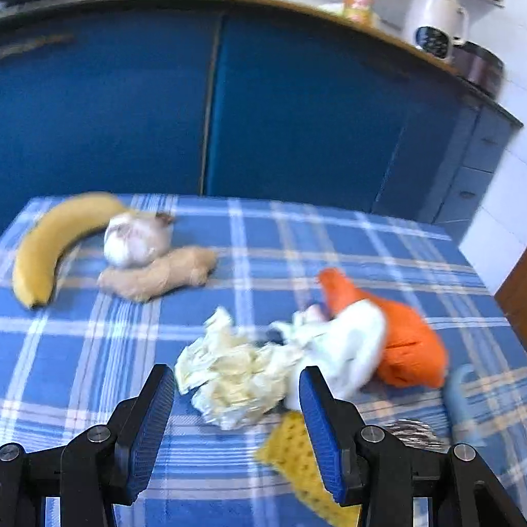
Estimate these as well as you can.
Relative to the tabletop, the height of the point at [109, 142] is 0.02 m.
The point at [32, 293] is 0.02 m above the tabletop.
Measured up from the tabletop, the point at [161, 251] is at 0.02 m.
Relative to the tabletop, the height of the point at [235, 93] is 0.08 m.
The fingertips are 0.06 m off the tabletop.
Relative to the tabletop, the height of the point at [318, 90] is 0.10 m.
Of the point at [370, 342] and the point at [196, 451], the point at [196, 451] is lower.
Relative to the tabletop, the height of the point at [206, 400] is 0.04 m.
